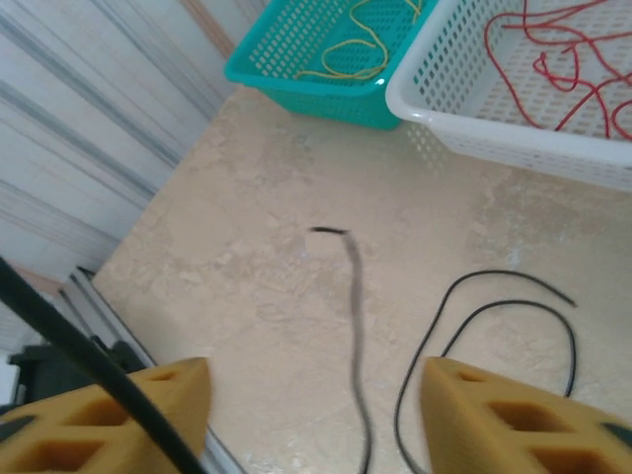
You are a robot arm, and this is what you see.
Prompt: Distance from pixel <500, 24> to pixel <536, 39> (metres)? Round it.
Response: Roughly 0.04 m in a straight line.

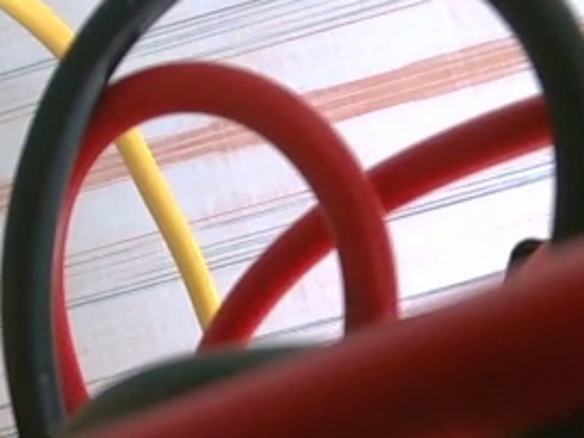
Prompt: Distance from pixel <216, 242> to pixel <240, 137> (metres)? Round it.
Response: Roughly 0.10 m in a straight line.

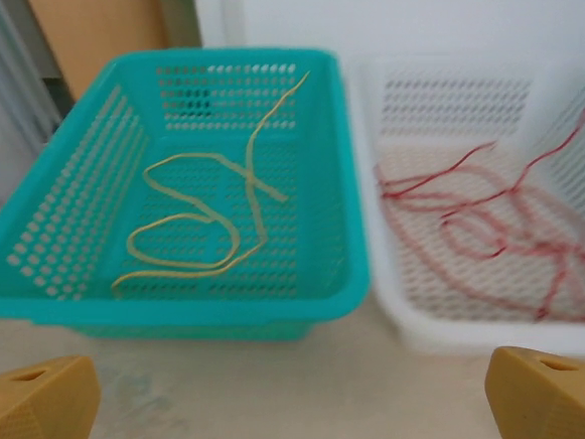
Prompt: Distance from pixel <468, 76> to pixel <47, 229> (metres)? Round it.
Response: Roughly 0.46 m in a straight line.

